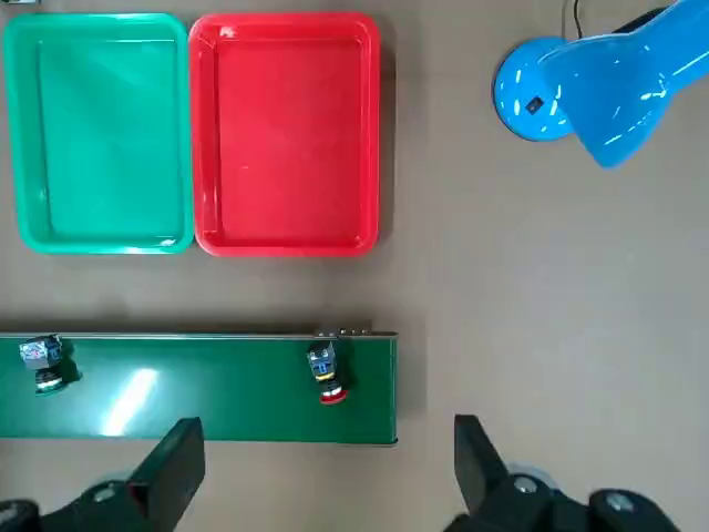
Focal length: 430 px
camera range to pixel <96, 247>: 0.622 m
pixel <245, 235> depth estimate: 0.641 m
range to pixel <357, 366>: 0.589 m
sensor-to-pixel <340, 21> distance: 0.573 m
nearest to cam (pixel <421, 28>|pixel <52, 456>): pixel <421, 28>
pixel <204, 139> camera depth: 0.608 m
